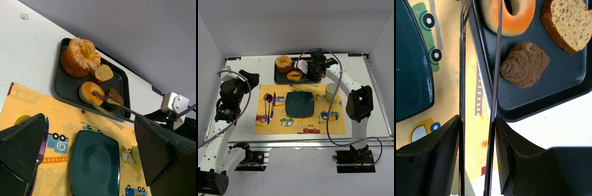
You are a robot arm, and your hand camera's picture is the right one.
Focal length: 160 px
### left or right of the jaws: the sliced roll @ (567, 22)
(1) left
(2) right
2

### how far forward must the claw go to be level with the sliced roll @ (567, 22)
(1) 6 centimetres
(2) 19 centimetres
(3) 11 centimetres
2

